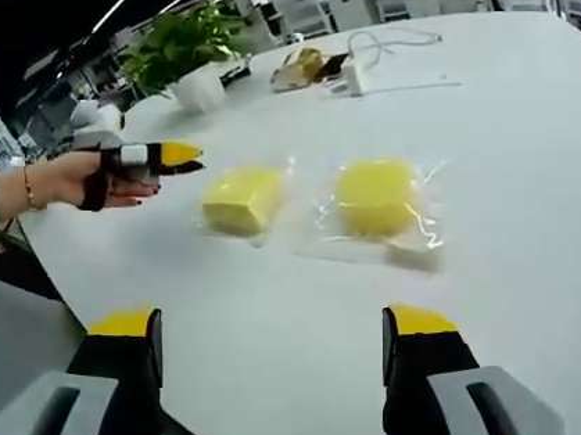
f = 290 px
**Suppose the wrist-camera picture is spun 180 degrees. Of the plastic-wrapped yellow block near x=239, y=205 or the potted plant, which ends up closer to the image's top?**
the plastic-wrapped yellow block

**If this photo were mirrored left to right, would the potted plant end up on the left half?**
no

